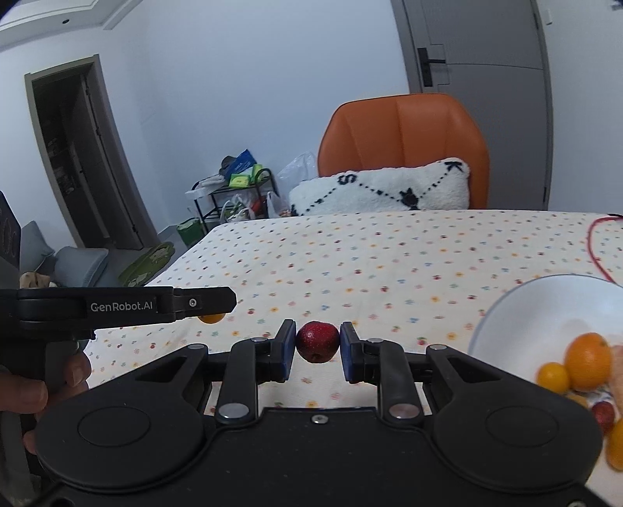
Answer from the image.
How far would I have to move to get from the surface at (446, 33) to the small round dark red fruit seen at (317, 341) in a straight line? Roughly is fine. Reply in plain English. approx 176 cm
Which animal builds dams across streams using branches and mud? The beaver.
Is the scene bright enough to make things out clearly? Yes, it's well lit.
how far between the surface at (408, 70) and the surface at (382, 118)
Roughly is fine. Reply in plain English. Around 92 cm.
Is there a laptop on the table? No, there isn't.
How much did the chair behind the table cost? The photo can't tell me that.
What distance is the surface at (382, 118) from the camera at? Roughly is fine. Reply in plain English. That's 76 cm.
What depth would a depth sensor at the camera report for the small round dark red fruit seen at (317, 341)? Roughly is fine. Reply in plain English. The camera is 12 cm from the small round dark red fruit seen at (317, 341).
